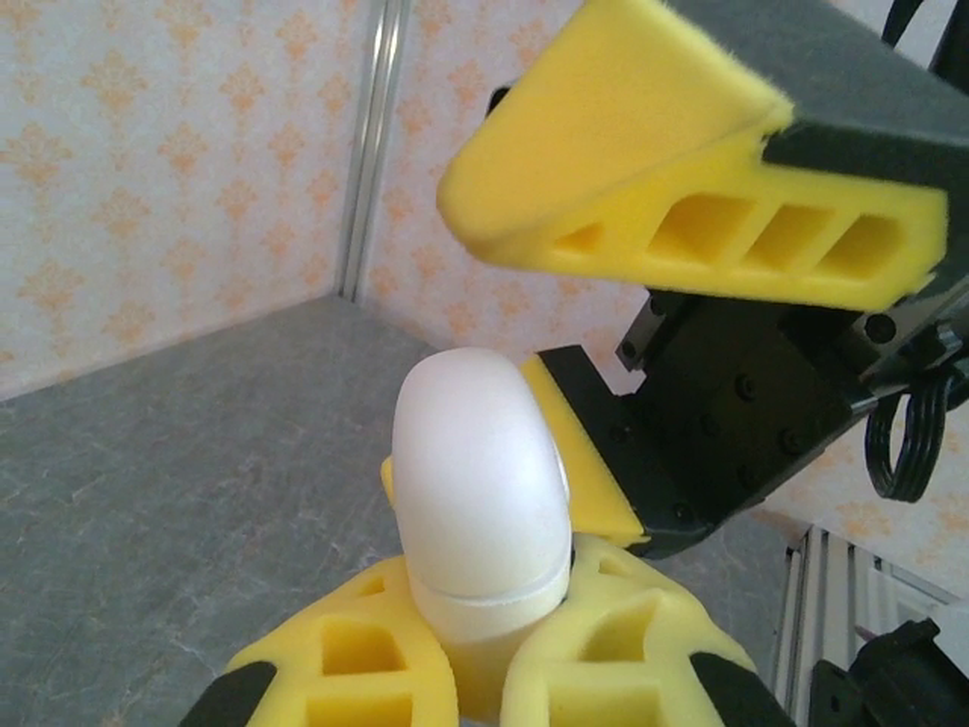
Q: Quick one: is the white charging case near (482, 471) under 2 in wide?
A: yes
Q: Estimate the distance from the camera to the white charging case near (482, 471). (Unit: inches) Round it.
A: 3 in
